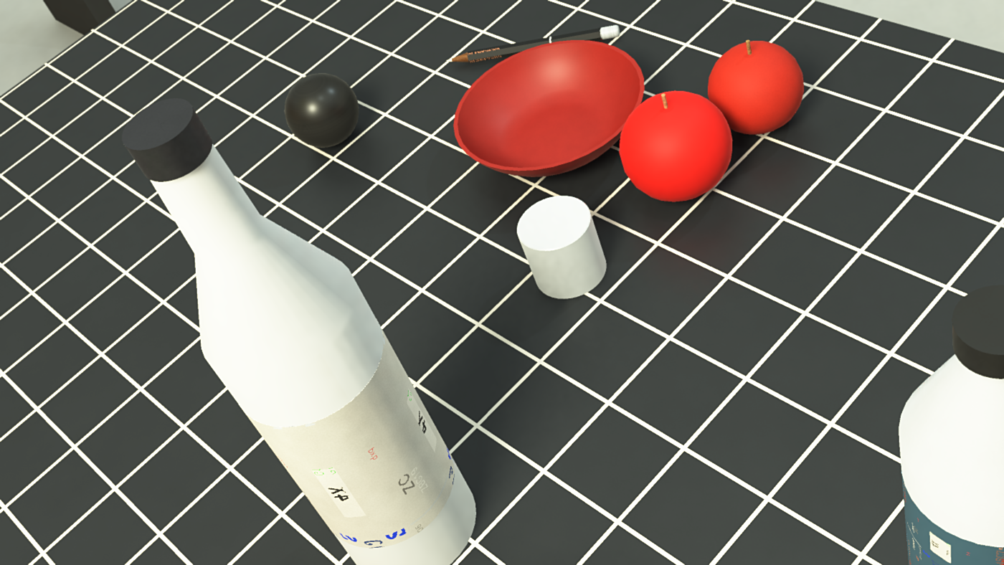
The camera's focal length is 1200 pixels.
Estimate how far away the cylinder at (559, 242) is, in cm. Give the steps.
True span ≈ 6.3 cm
Edge pixels: (545, 199), (577, 295)
Span in pixels = sqrt((577 - 545)^2 + (295 - 199)^2) = 101 px
Distance from the camera = focal length * true span / span in pixels = 1200 * 6.3 / 101 = 74.9 cm
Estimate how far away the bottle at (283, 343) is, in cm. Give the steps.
True span ≈ 7.3 cm
Edge pixels: (220, 378), (364, 299)
Span in pixels = sqrt((364 - 220)^2 + (378 - 299)^2) = 164 px
Distance from the camera = focal length * true span / span in pixels = 1200 * 7.3 / 164 = 53.4 cm
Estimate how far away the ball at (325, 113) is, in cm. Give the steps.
True span ≈ 5.5 cm
Edge pixels: (295, 83), (348, 136)
Span in pixels = sqrt((348 - 295)^2 + (136 - 83)^2) = 75 px
Distance from the camera = focal length * true span / span in pixels = 1200 * 5.5 / 75 = 88.0 cm
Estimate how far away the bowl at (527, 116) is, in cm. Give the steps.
True span ≈ 13.7 cm
Edge pixels: (457, 140), (643, 78)
Span in pixels = sqrt((643 - 457)^2 + (140 - 78)^2) = 196 px
Distance from the camera = focal length * true span / span in pixels = 1200 * 13.7 / 196 = 83.9 cm
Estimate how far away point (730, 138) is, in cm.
76.2
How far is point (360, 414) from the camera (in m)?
0.56
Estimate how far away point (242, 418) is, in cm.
77.0
